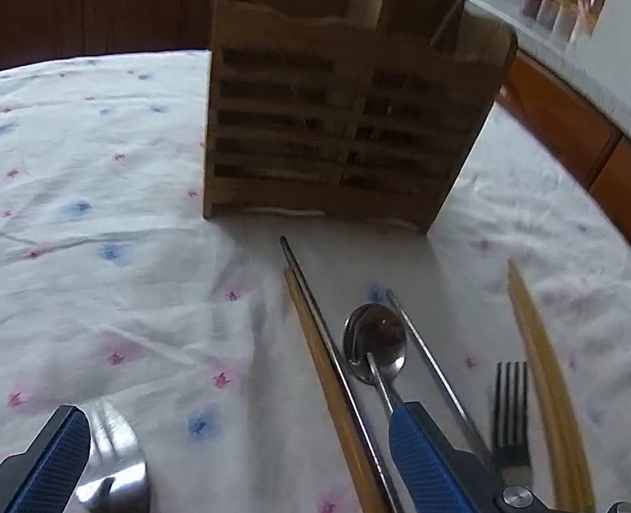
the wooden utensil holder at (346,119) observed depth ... 20.8 cm
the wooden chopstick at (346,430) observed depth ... 16.7 cm
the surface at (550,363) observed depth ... 22.2 cm
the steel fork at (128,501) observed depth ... 12.3 cm
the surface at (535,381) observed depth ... 21.1 cm
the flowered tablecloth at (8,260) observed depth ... 17.9 cm
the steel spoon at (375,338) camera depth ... 19.5 cm
